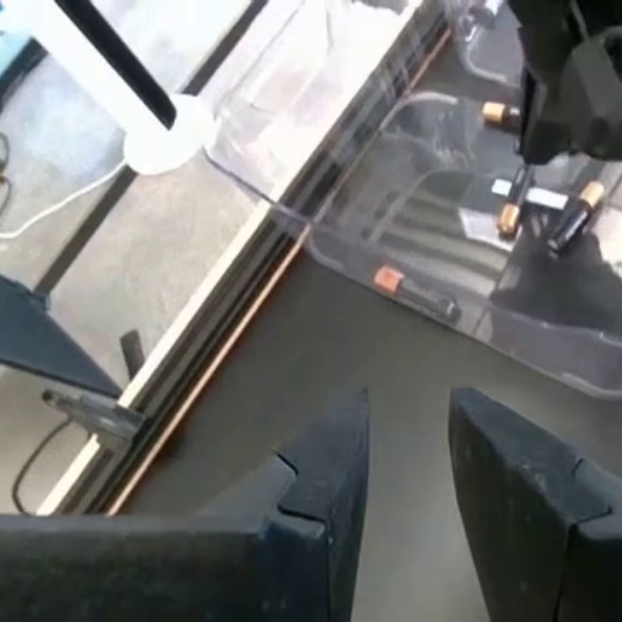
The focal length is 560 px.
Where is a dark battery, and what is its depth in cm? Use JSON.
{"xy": [436, 303], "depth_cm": 31.2}
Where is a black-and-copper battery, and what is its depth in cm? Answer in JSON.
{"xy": [583, 206], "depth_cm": 31.4}
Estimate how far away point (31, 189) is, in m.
1.883
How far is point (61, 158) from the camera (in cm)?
190.1
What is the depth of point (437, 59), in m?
0.399
